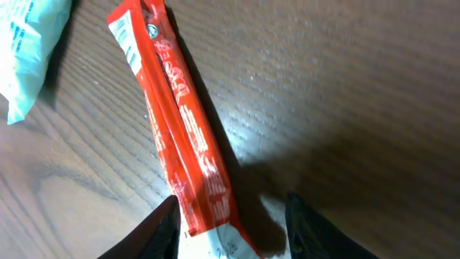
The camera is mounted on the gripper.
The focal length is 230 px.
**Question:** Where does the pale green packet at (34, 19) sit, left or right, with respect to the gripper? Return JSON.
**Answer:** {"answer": "left"}

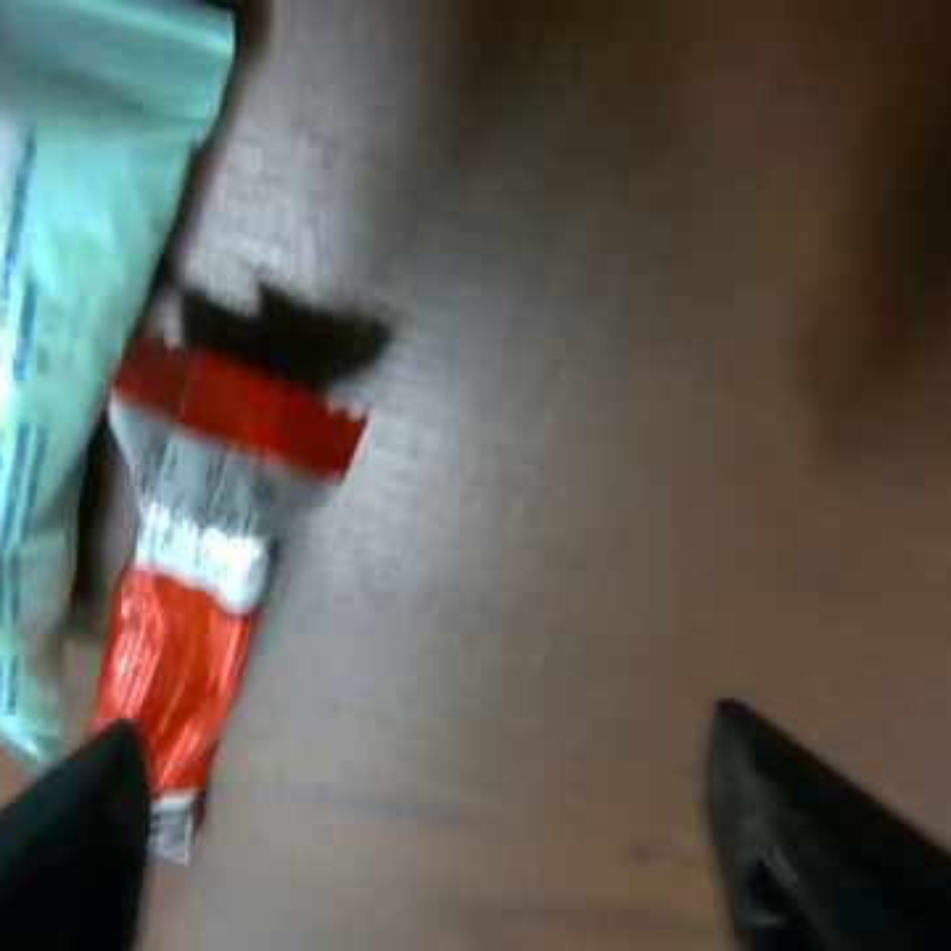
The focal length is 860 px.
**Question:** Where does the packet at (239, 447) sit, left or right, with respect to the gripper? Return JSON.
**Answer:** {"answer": "left"}

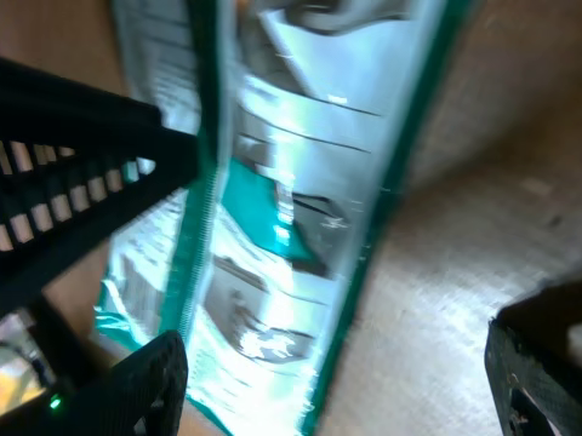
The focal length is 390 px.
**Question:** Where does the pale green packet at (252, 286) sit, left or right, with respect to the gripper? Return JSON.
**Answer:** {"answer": "left"}

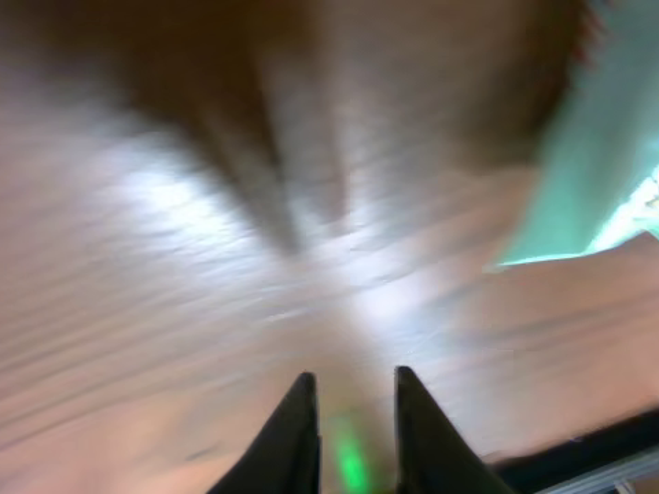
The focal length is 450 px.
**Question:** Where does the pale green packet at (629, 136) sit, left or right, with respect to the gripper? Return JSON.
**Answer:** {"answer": "right"}

